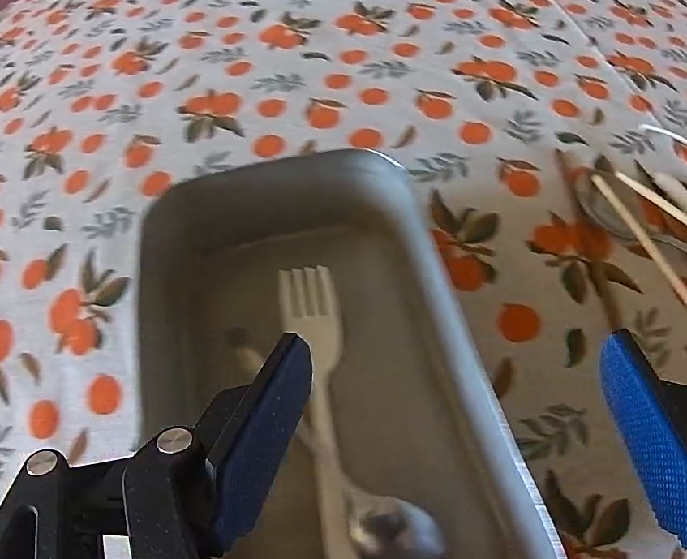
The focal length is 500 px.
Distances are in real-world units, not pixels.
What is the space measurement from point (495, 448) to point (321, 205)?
142 mm

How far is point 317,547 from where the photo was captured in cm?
18.2

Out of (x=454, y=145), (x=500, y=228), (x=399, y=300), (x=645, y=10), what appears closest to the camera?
(x=399, y=300)

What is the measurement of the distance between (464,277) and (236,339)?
11.6 centimetres

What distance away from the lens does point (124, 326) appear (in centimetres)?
24.4

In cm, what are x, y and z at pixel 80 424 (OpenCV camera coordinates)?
(-13.3, 7.4, 21.6)

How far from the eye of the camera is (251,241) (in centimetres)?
25.9

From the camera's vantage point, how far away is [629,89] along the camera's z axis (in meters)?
0.321

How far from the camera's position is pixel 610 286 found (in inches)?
9.18

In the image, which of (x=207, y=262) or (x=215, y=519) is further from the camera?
(x=207, y=262)

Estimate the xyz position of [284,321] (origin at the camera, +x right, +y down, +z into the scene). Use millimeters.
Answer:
(-27, 19, 226)

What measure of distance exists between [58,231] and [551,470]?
30.4 centimetres

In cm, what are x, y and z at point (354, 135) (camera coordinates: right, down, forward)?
(0.5, -9.0, 30.7)

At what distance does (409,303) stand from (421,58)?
0.215 m

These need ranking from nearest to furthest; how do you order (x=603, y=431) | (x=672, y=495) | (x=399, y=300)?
(x=672, y=495) → (x=603, y=431) → (x=399, y=300)

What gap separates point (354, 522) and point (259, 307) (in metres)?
0.111

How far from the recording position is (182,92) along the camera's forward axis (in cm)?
34.9

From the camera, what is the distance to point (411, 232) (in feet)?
0.733

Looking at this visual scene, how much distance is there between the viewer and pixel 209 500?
0.252 ft

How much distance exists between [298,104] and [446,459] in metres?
0.246

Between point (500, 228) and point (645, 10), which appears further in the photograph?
point (645, 10)

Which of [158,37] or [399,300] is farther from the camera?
[158,37]

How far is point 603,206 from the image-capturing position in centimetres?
26.2
